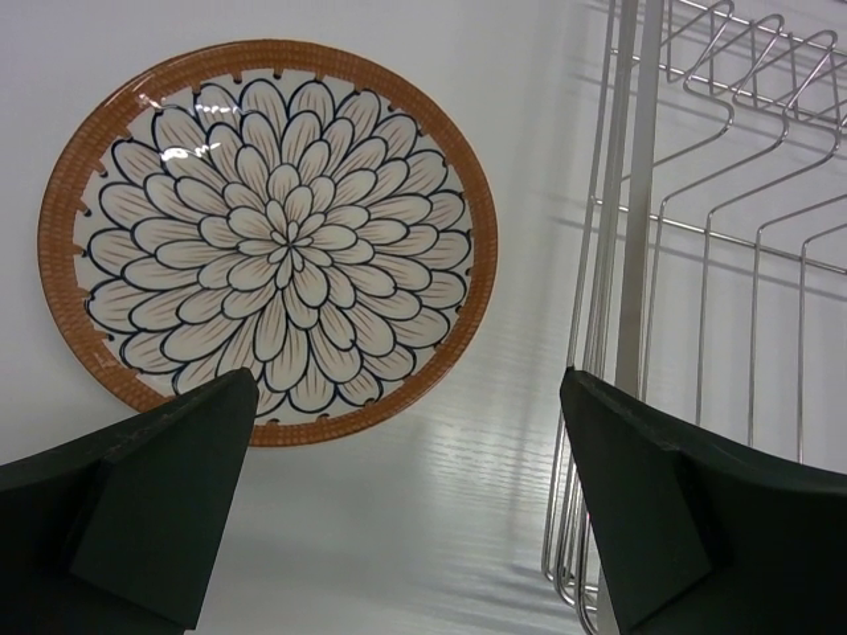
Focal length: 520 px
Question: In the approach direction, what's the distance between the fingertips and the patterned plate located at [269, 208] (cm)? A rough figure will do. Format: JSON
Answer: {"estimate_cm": 14}

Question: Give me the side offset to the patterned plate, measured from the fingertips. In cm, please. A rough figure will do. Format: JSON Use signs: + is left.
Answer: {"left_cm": 8}

